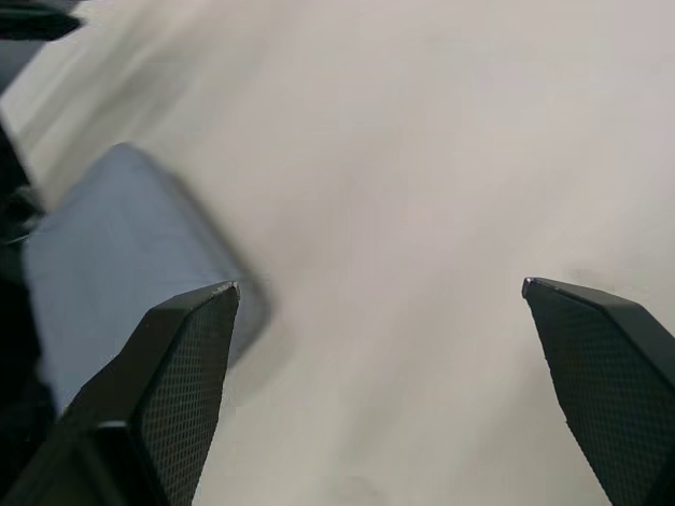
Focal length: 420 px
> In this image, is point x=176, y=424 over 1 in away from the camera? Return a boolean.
true
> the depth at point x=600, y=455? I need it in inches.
~2.8 in
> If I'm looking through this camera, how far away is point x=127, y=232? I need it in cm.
~27.7 cm
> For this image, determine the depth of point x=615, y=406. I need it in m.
~0.067 m
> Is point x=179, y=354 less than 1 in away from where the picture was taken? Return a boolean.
false
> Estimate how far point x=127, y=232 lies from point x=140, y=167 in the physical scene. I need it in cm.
~5.2 cm
